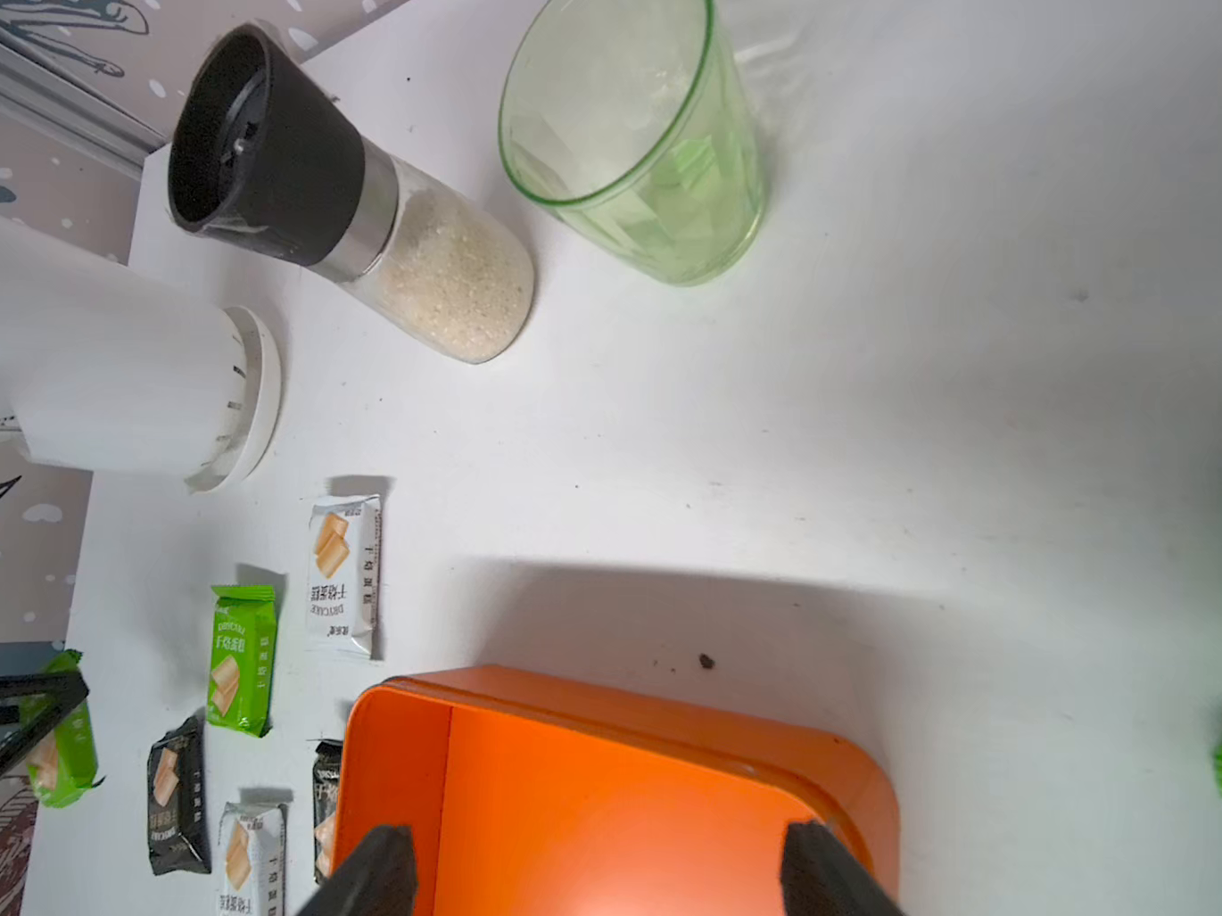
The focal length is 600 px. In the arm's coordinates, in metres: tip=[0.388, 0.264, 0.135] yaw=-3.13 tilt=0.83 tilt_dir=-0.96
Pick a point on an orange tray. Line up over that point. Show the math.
Orange tray: pixel (598, 812)
Going straight down, the gripper lands at: (738, 771)
Offset right in the picture ≈ -0.071 m
Offset up in the picture ≈ -0.029 m
Picture right, in the arm's axes = (cos(yaw), sin(yaw)) = (cos(-3.13), sin(-3.13)) = (-1.000, -0.012)
Picture up, in the arm's axes = (-sin(yaw), cos(yaw)) = (0.012, -1.000)
Move = offset right · picture right + offset up · picture up = -0.071 · (-1.000, -0.012) + (-0.029) · (0.012, -1.000) = (0.071, 0.030) m
New position = tip + move = (0.388, 0.264) + (0.071, 0.030) = (0.459, 0.294) m
Distance to move = √(0.071² + 0.030²) = 0.077 m
Lined up already (within 0.02 m)? 0.077 ≥ 0.02, so no
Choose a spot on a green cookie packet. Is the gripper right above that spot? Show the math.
Green cookie packet: pixel (242, 648)
Going straight down, the gripper lands at: (738, 771)
Offset right in the picture ≈ -0.304 m
Offset up in the picture ≈ 0.025 m
Picture right, in the arm's axes = (cos(yaw), sin(yaw)) = (cos(-3.13), sin(-3.13)) = (-1.000, -0.012)
Picture up, in the arm's axes = (-sin(yaw), cos(yaw)) = (0.012, -1.000)
Move = offset right · picture right + offset up · picture up = -0.304 · (-1.000, -0.012) + 0.025 · (0.012, -1.000) = (0.304, -0.021) m
New position = tip + move = (0.388, 0.264) + (0.304, -0.021) = (0.692, 0.243) m
Distance to move = √(0.304² + (-0.021)²) = 0.305 m
Lined up (within 0.02 m)? 0.305 ≥ 0.02, so no
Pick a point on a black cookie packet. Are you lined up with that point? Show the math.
Black cookie packet: pixel (176, 835)
Going straight down, the gripper lands at: (738, 771)
Offset right in the picture ≈ -0.364 m
Offset up in the picture ≈ -0.080 m
Picture right, in the arm's axes = (cos(yaw), sin(yaw)) = (cos(-3.13), sin(-3.13)) = (-1.000, -0.012)
Picture up, in the arm's axes = (-sin(yaw), cos(yaw)) = (0.012, -1.000)
Move = offset right · picture right + offset up · picture up = -0.364 · (-1.000, -0.012) + (-0.080) · (0.012, -1.000) = (0.363, 0.084) m
New position = tip + move = (0.388, 0.264) + (0.363, 0.084) = (0.751, 0.348) m
Distance to move = √(0.363² + 0.084²) = 0.373 m
Lined up (within 0.02 m)? 0.373 ≥ 0.02, so no
